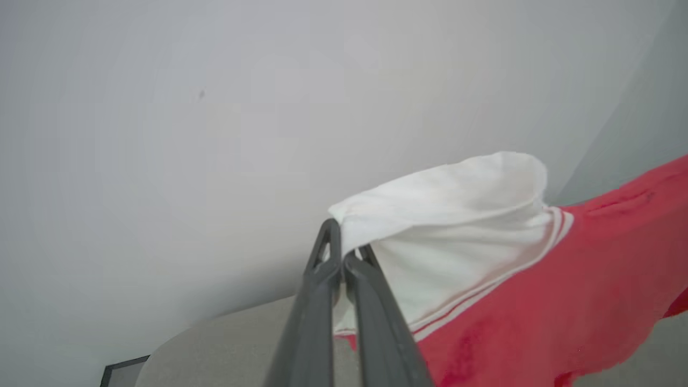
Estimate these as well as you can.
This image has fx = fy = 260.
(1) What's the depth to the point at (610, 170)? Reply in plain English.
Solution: Approximately 20.6 inches.
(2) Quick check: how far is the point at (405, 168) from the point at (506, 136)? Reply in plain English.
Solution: Estimated: 6.7 inches.
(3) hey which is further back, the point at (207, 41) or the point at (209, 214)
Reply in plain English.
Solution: The point at (209, 214), it's more distant.
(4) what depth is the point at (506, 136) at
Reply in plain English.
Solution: The depth is 16.8 inches.
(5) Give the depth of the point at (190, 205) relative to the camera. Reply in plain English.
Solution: Roughly 16.3 inches.
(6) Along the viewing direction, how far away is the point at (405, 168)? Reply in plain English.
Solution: 17.2 inches from the camera.
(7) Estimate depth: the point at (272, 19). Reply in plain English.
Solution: 11.1 inches from the camera.
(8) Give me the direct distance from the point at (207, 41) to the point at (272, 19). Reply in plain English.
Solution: They're about 2.9 inches apart.
